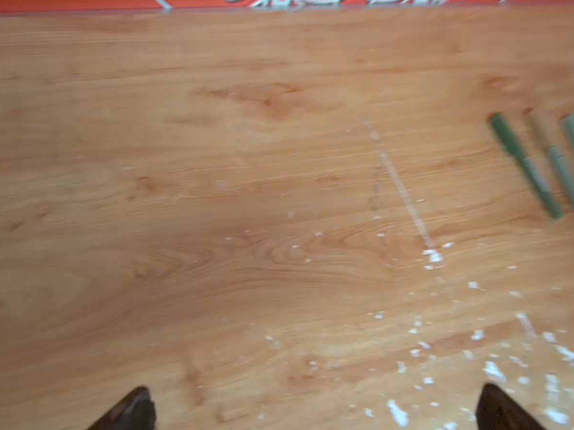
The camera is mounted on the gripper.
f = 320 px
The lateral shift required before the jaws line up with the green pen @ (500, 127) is 0.24 metres to the right.
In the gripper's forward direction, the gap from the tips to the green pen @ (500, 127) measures 0.36 metres.
